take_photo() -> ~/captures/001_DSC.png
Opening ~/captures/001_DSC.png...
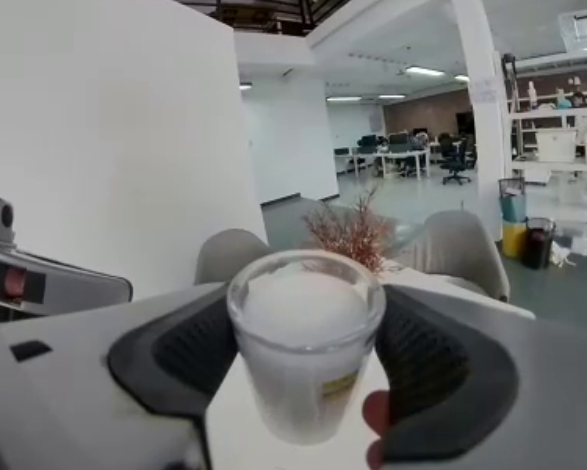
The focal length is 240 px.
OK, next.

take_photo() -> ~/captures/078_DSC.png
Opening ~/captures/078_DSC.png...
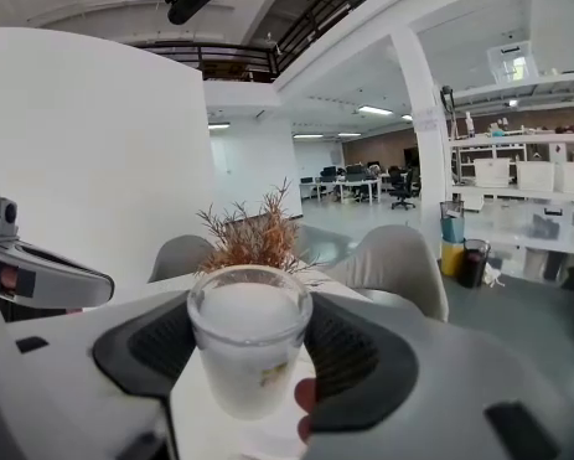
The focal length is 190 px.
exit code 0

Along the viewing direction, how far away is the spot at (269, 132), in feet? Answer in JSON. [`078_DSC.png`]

{"value_ft": 14.5}

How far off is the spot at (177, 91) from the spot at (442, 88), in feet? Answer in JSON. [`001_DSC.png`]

{"value_ft": 18.4}

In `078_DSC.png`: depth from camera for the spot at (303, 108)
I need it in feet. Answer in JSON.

{"value_ft": 11.8}

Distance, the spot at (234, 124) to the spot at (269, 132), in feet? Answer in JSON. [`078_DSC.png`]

{"value_ft": 3.1}

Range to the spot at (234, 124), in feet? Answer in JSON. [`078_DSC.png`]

{"value_ft": 12.9}

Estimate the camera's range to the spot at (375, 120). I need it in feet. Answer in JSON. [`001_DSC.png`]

{"value_ft": 17.0}

